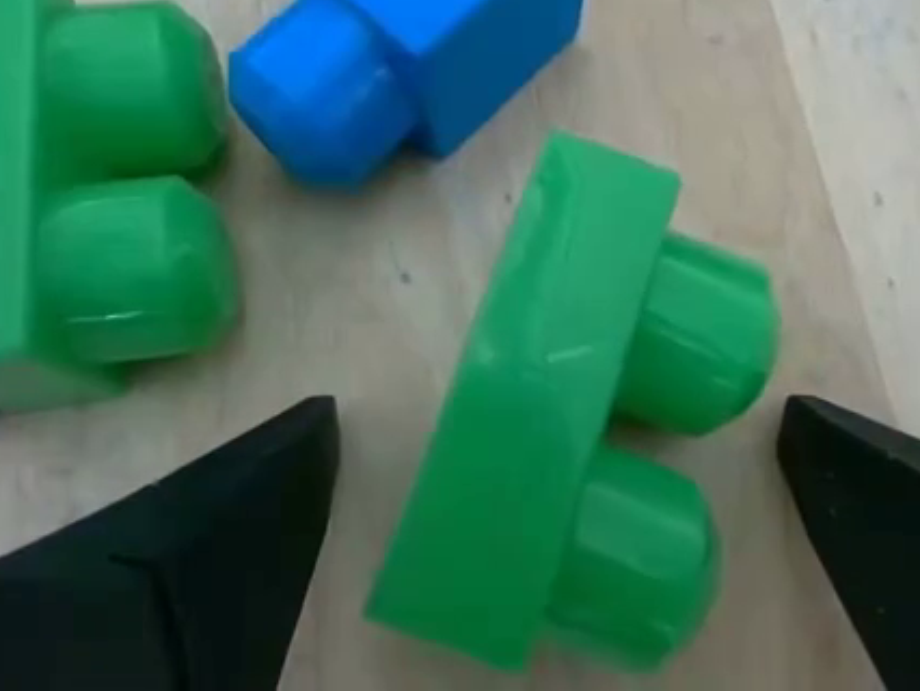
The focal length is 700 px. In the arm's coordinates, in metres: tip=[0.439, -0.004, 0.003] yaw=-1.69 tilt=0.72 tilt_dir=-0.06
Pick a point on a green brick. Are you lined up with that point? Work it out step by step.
Green brick: at (543, 422)
Where the gripper would land if lowered vertically: (558, 427)
Error right in the picture: about -0.002 m
Error up in the picture: about -0.006 m
Picture right, in the arm's axes = (cos(yaw), sin(yaw)) = (cos(-1.69), sin(-1.69)) = (-0.119, -0.993)
Picture up, in the arm's axes = (-sin(yaw), cos(yaw)) = (0.993, -0.119)
Move = error right * picture right + error up * picture up = -0.002 * (-0.119, -0.993) + (-0.006) * (0.993, -0.119) = (-0.006, 0.003) m
Target = tip + move = (0.439, -0.004) + (-0.006, 0.003) = (0.433, -0.001) m
Length of the move = sqrt((-0.006)^2 + 0.003^2) = 0.007 m
Lined up (within 0.02 m)? 0.007 < 0.02, so yes
